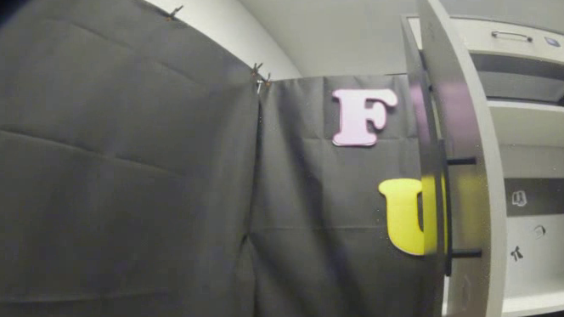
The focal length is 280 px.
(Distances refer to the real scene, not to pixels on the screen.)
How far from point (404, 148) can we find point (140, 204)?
33.99 inches

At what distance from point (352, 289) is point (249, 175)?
61.7 cm

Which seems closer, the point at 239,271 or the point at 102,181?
the point at 102,181

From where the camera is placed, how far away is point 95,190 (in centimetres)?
55.2

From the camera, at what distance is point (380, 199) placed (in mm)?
861

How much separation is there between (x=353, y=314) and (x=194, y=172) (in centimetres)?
76.1

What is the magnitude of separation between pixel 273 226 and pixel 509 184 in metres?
0.802

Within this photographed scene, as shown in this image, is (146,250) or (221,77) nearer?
(146,250)

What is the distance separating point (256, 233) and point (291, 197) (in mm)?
199

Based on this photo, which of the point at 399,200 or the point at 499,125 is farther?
the point at 399,200

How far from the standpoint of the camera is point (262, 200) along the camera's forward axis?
0.989 metres

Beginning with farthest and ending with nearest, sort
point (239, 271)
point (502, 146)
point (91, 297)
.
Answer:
point (239, 271) → point (502, 146) → point (91, 297)

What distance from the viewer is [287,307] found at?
0.831 meters

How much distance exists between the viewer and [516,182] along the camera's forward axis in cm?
57.4

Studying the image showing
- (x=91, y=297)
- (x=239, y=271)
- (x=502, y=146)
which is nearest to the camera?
(x=91, y=297)

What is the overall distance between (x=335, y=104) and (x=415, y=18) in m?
0.529

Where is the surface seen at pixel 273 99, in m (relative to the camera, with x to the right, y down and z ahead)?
(-0.039, -0.285, 1.134)

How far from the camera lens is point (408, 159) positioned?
2.870 feet

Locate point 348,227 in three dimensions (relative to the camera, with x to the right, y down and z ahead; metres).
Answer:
(0.224, 0.259, 0.863)

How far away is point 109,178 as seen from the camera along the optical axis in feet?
1.947

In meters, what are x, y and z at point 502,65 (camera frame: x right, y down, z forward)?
(0.555, -0.330, 0.512)

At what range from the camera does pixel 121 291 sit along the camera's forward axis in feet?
1.723

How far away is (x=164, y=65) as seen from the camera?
0.784m
